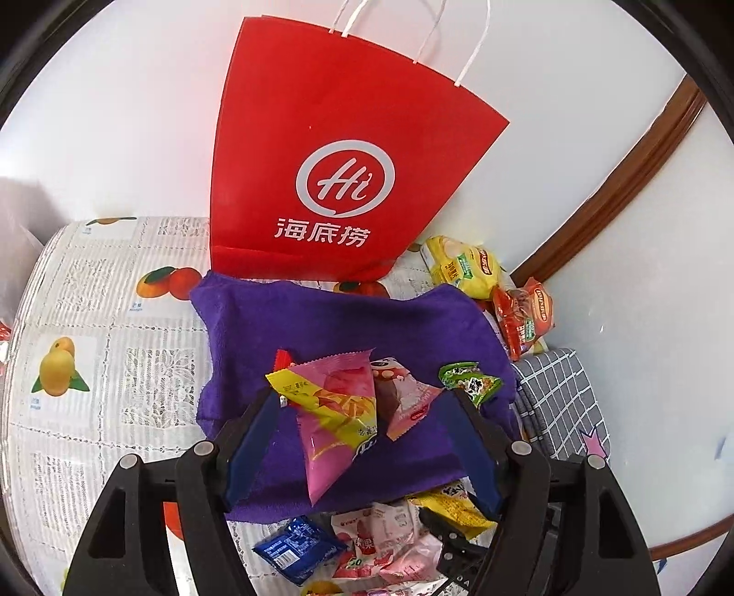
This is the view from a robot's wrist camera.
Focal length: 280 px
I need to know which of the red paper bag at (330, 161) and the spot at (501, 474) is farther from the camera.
red paper bag at (330, 161)
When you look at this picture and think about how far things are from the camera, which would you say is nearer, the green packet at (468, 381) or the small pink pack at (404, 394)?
small pink pack
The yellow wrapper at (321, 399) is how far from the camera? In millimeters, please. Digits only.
192
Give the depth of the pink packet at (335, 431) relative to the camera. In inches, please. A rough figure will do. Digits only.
7
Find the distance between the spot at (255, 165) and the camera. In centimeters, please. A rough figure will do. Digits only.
19
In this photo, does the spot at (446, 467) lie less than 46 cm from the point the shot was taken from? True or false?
True.
